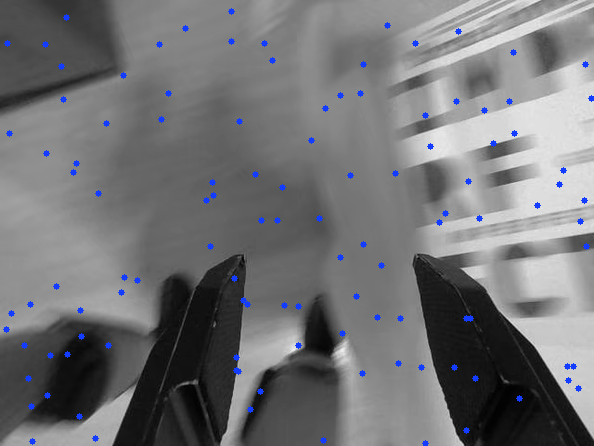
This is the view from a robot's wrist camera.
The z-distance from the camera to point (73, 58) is 717 mm.
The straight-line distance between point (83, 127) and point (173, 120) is 195 mm.
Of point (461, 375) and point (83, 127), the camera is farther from point (83, 127).
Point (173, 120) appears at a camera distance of 767 mm.
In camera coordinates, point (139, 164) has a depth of 760 mm.
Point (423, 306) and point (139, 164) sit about 757 mm from each other.
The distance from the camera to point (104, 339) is 378 mm.
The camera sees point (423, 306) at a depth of 105 mm.
